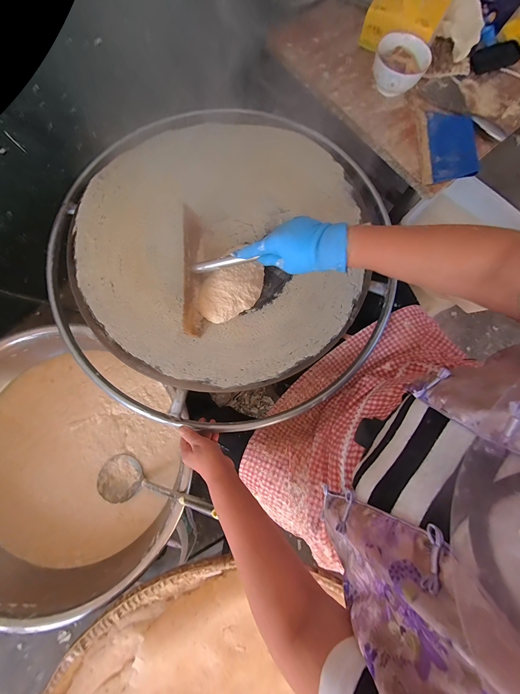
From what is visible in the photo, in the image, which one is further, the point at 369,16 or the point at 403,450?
the point at 369,16

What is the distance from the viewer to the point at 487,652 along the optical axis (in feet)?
0.467

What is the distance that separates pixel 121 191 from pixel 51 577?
2.821 ft

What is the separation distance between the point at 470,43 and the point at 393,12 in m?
0.198

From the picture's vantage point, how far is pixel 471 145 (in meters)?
0.591

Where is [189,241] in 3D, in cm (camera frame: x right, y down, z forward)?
(-12.5, -18.7, 46.5)

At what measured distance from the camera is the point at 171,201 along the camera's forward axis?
1.734ft

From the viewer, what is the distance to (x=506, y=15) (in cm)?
66.2

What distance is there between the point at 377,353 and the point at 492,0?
90.8 centimetres

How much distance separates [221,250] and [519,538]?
0.513 m

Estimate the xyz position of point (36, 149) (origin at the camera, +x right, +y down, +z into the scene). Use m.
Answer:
(-0.589, -0.519, 0.692)

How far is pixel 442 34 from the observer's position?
64.9 cm

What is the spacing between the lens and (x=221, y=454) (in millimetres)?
436

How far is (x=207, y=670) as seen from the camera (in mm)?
513

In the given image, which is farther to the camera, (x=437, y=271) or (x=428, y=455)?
(x=437, y=271)

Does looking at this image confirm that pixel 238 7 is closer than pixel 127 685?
No

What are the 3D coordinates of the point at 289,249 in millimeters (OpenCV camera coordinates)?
(41, -136, 370)

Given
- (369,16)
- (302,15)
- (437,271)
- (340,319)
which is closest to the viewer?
(437,271)

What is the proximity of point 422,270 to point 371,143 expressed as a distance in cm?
47.2

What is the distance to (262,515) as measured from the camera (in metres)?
0.394

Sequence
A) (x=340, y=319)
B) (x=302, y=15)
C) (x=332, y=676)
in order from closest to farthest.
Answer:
(x=332, y=676) < (x=340, y=319) < (x=302, y=15)

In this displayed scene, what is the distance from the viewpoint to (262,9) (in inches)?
31.66

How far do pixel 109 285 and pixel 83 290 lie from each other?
45mm
